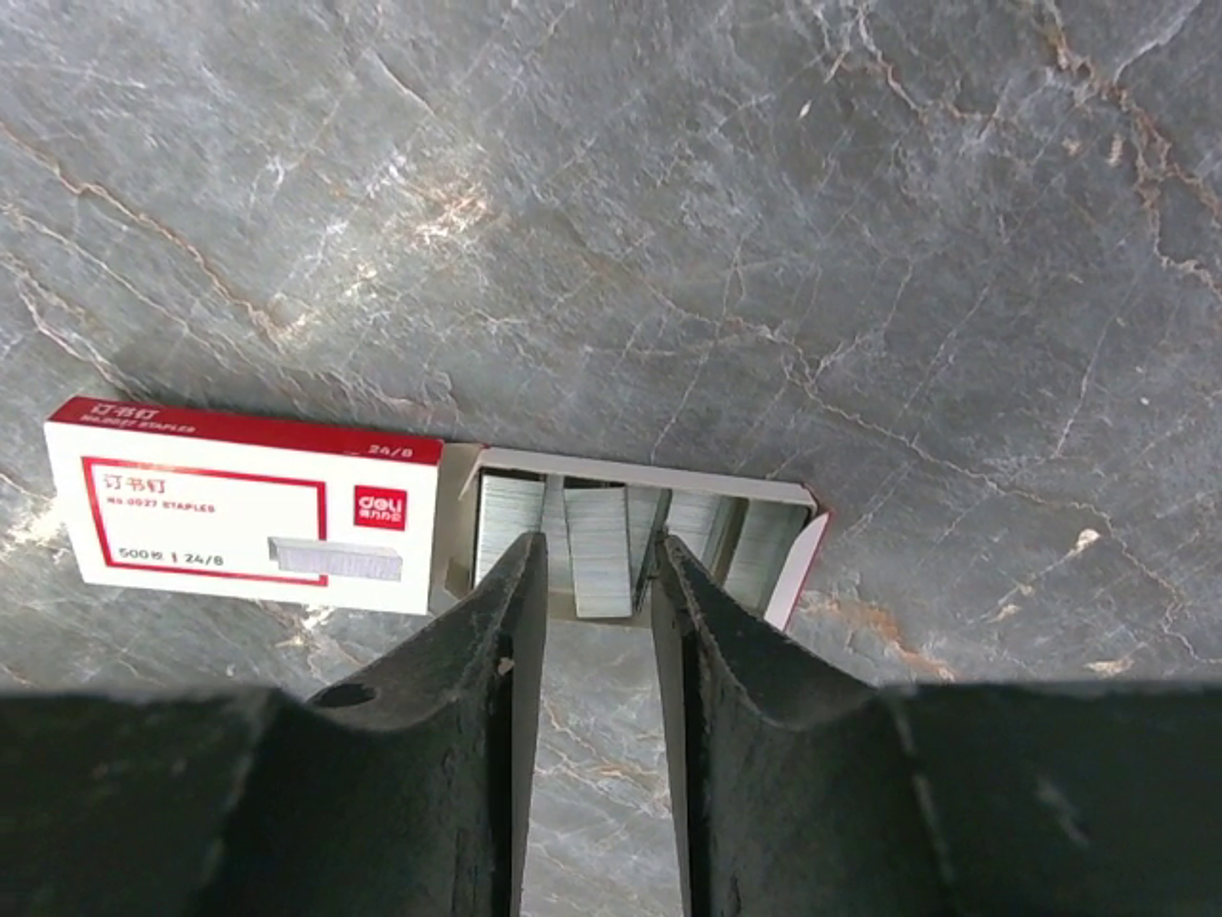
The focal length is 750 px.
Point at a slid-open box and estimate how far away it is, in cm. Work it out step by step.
Position in the image: (180, 497)
Opposite edges: (57, 487), (809, 567)
Size in the image = sqrt((809 - 57)**2 + (567 - 487)**2) = 756 px
True size ~ 15.0 cm
Depth = focal length * true size / size in the image = 750 * 15.0 / 756 = 14.9 cm
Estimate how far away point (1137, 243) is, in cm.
12.7
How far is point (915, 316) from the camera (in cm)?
13.5
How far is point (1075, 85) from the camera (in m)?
0.113
